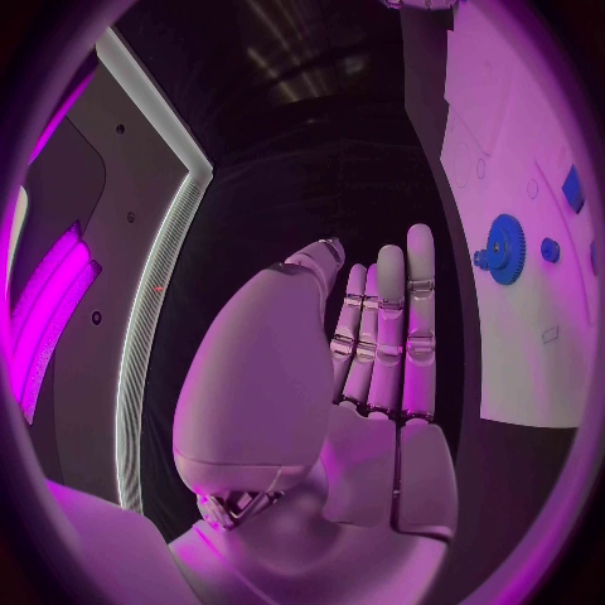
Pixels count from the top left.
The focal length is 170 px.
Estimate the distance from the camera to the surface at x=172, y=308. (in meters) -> 1.096 m.
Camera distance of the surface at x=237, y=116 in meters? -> 1.043 m.
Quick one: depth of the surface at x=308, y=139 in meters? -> 1.066 m.
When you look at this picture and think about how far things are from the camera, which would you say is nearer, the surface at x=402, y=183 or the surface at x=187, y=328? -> The surface at x=402, y=183.
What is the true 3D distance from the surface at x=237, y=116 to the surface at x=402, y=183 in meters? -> 1.332 m.
